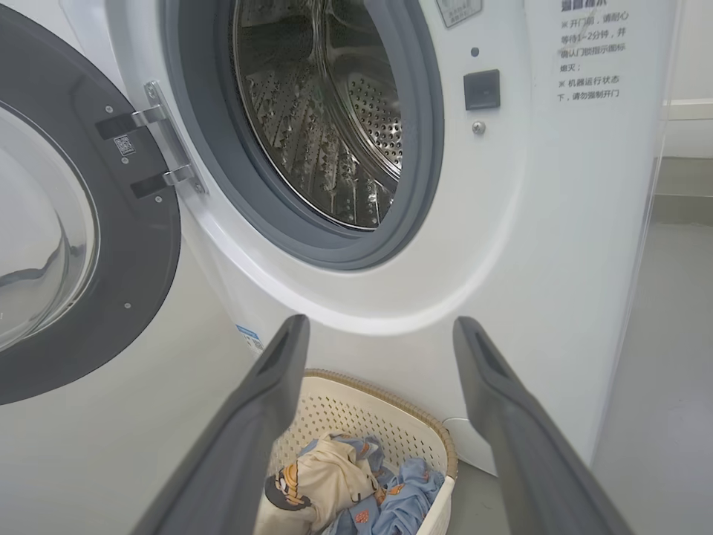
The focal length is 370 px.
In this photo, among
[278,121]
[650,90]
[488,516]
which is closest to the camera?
[650,90]

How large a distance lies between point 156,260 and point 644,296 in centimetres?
84.4

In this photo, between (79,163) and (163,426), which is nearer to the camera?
(79,163)

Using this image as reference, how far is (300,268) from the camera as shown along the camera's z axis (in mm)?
482

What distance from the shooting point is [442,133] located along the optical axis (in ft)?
0.892

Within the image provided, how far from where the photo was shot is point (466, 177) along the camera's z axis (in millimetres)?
276

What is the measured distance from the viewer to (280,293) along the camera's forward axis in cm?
52.4

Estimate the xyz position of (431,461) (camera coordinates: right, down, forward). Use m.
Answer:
(0.094, 0.243, 0.437)

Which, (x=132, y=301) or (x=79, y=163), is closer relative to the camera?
(x=79, y=163)

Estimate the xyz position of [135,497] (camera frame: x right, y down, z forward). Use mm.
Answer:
(-370, 383, 581)

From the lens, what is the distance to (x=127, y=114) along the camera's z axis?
44.9 centimetres

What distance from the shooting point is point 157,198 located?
1.598ft

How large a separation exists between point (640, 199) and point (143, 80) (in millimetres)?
526

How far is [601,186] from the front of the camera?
206mm

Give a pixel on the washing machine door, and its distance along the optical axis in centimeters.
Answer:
[140, 224], 48.1 centimeters

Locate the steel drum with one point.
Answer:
[333, 125]

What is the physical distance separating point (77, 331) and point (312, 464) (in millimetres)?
350

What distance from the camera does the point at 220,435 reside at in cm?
6.8

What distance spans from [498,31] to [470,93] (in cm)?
3.6
